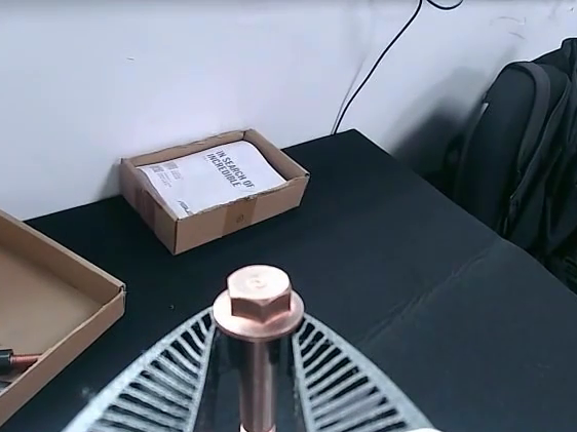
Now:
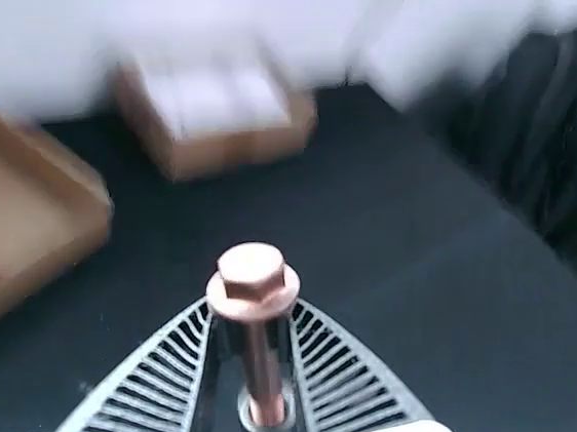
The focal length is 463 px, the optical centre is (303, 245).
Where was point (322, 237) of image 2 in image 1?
hidden
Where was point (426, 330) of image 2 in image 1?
out of view
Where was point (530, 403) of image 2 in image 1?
out of view
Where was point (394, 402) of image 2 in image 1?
on the gripper
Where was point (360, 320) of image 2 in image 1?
out of view
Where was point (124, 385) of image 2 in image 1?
on the gripper
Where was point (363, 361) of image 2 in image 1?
on the gripper
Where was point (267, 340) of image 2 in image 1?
moved
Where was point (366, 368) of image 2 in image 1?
on the gripper
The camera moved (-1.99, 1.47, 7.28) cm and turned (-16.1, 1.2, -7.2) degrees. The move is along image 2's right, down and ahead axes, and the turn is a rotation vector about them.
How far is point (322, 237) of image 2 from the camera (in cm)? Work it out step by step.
Same point in image 1: hidden, so can't triangulate
Depth ≈ 36.9 cm
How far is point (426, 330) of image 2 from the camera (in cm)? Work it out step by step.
Same point in image 1: out of view, so can't triangulate
Depth ≈ 36.1 cm
